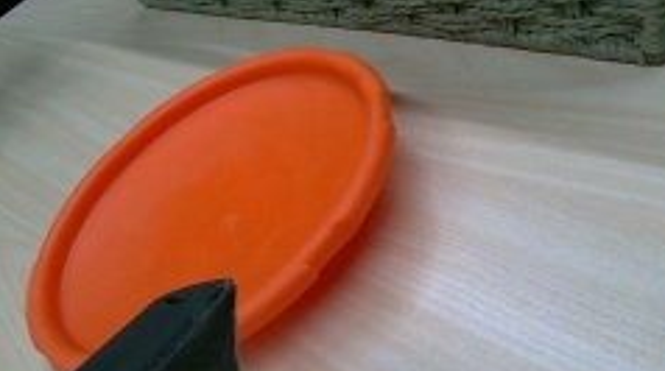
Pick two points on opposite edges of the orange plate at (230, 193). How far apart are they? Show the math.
Real size ≈ 14.5 cm
Opposite edges: (57, 370), (364, 64)
Apparent size = √((364 − 57)² + (370 − 64)²) = 433 px
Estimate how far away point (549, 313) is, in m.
0.160
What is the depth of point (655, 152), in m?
0.180
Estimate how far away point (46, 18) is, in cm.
51.5
